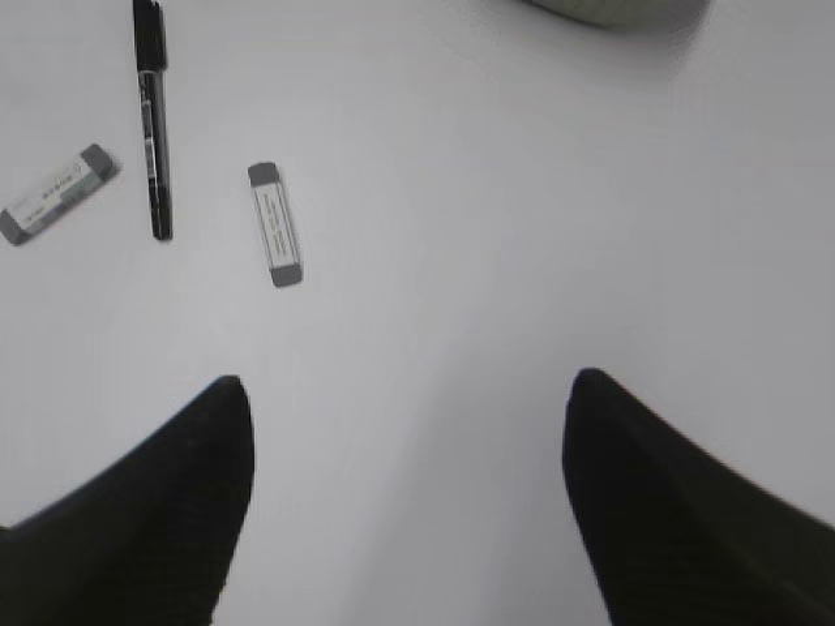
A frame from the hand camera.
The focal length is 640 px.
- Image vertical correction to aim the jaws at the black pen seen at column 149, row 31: up
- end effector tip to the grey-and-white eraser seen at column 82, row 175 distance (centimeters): 27.9
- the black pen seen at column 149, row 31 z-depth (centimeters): 34.7
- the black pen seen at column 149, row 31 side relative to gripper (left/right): left
